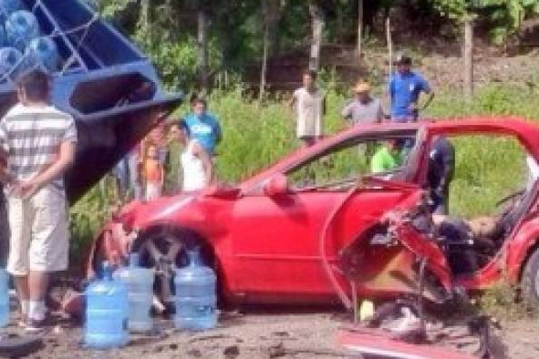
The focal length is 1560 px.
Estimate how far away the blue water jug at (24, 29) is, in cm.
1206.2
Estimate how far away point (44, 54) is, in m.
12.023
